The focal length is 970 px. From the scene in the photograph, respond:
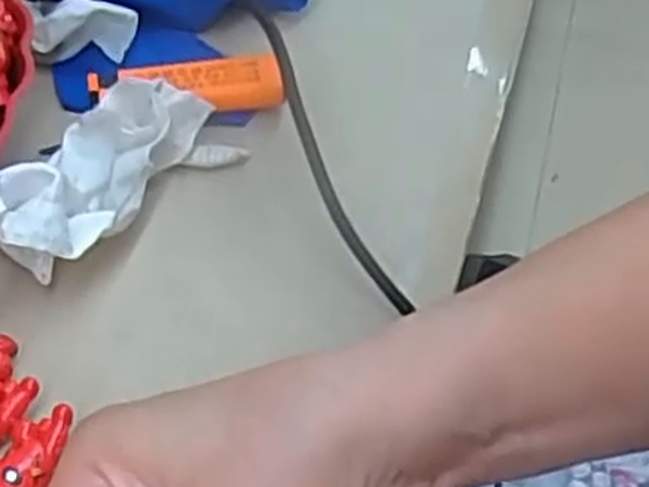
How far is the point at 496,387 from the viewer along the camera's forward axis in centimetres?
26.0

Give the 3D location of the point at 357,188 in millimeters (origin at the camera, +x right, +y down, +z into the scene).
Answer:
(13, -22, 406)

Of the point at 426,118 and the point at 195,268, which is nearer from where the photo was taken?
the point at 195,268

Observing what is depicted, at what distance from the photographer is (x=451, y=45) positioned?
18.28 inches

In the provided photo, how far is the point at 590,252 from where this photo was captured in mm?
294

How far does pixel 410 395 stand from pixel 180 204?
166 mm

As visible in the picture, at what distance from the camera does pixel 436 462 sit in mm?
253

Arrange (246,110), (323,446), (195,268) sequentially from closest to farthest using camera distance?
(323,446), (195,268), (246,110)

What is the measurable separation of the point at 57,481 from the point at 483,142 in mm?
261

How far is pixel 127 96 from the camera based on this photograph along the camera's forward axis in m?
0.368

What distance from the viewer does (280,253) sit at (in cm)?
37.5

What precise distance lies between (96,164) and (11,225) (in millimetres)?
66

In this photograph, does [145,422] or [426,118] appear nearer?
[145,422]

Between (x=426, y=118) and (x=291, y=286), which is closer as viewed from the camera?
(x=291, y=286)

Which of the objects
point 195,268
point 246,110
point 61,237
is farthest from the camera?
point 246,110

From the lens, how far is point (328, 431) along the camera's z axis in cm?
22.5

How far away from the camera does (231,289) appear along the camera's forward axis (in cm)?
35.8

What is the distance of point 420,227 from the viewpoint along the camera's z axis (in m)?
0.400

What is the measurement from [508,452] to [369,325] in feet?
0.325

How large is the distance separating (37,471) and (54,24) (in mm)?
210

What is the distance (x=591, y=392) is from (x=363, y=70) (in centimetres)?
21.6

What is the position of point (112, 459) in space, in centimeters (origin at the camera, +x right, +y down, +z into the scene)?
(-5.1, 5.3, 23.2)

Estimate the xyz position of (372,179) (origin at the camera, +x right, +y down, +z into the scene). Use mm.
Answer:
(19, -26, 412)
